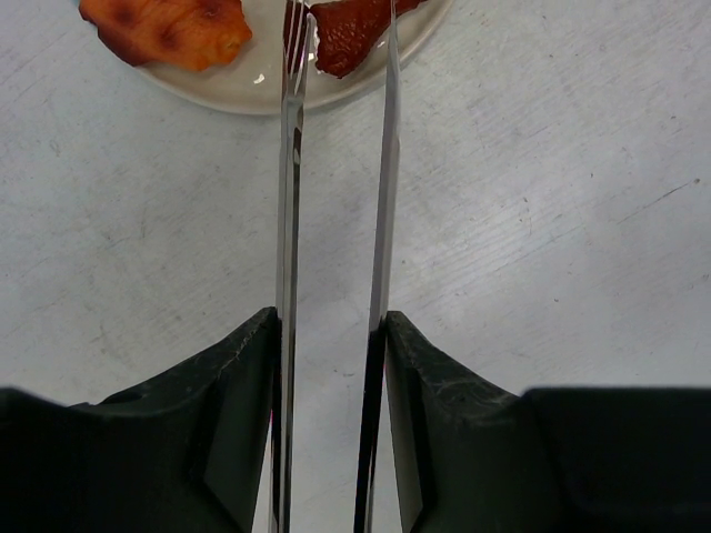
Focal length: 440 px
to line up with the gripper, the brown slice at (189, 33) should go in the frame to the right.
From the plate at (246, 88), the jaws are off to the right as seen in the photo.
